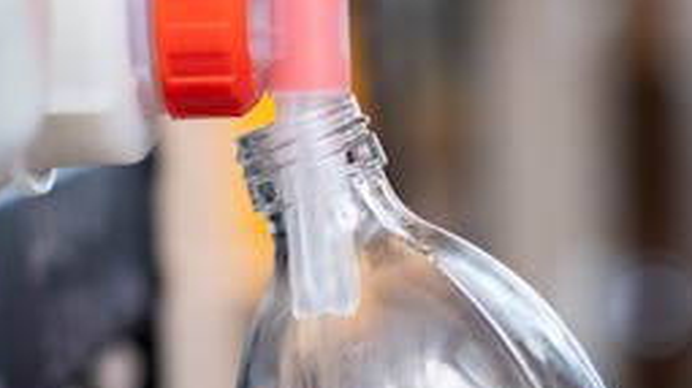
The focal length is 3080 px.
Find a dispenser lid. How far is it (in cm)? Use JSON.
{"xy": [202, 1], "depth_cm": 60.0}
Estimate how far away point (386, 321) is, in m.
0.703
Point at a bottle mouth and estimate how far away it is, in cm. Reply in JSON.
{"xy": [305, 145], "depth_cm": 68.2}
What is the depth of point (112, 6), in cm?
59.4
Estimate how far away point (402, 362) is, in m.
0.699
